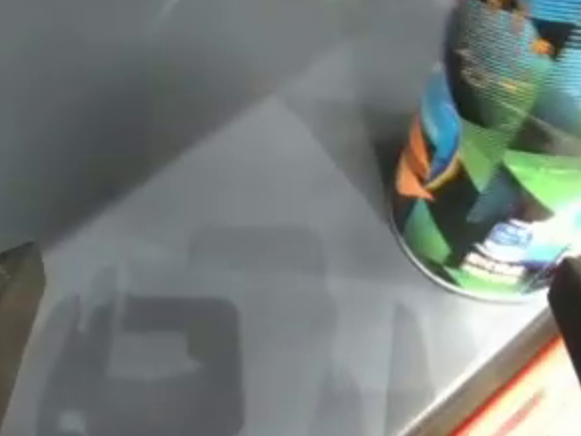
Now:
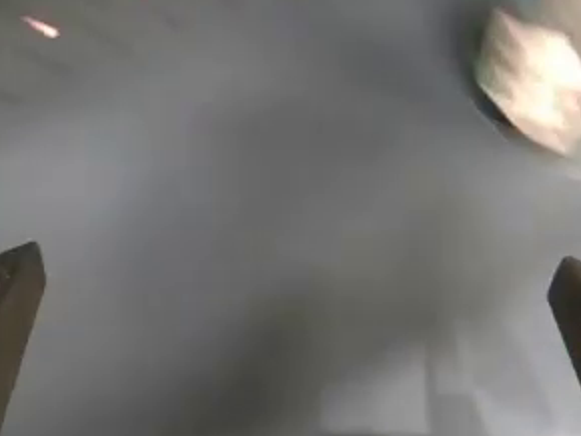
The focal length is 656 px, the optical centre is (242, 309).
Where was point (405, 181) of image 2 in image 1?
[158, 16]
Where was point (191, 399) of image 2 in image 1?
out of view
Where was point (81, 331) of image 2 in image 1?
out of view
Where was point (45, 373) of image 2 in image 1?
out of view
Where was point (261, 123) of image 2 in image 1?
out of view
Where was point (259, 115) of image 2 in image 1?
out of view
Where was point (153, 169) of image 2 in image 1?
out of view
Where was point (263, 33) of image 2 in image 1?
out of view
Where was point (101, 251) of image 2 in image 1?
out of view
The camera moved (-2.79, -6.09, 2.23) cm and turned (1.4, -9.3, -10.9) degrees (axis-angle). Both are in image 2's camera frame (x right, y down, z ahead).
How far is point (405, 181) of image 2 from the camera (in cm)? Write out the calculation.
Same point in image 1: (158, 16)
Lens distortion: small
Corrected for the turn = (158, 16) rotated by (-1.4, 9.3, 10.9) degrees = (319, 35)
Shift in y = 35 - 181 = -146 px
Pixels from centre = 35 - 309 = -274 px
Depth = (focal length * move down - pixels from centre * move ahead) / shift = (656 * (-6.09) - (-274) * 2.23) / (-146) = (-3995.04 - (-611.02)) / (-146) = -3384.02 / (-146) = 23.2 cm
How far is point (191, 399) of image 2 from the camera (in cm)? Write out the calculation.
Same point in image 1: out of view, so can't triangulate
Depth by eye ≈ 20.4 cm
